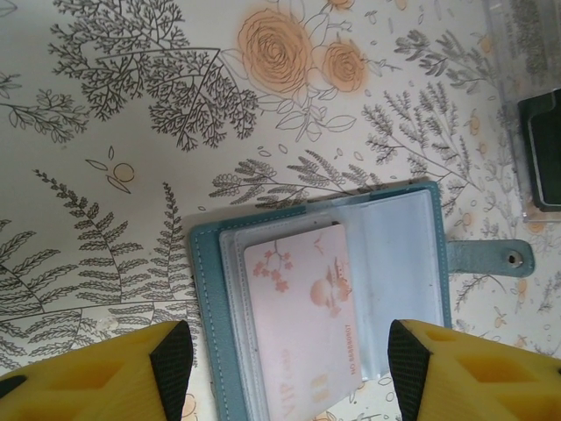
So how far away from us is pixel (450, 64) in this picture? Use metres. 0.229 m
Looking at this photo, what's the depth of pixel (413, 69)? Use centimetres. 21.0 cm
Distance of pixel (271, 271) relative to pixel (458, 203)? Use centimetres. 15.6 cm
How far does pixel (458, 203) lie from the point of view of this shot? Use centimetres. 23.4 cm
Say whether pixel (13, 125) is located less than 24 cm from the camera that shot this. Yep
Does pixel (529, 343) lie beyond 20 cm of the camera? Yep
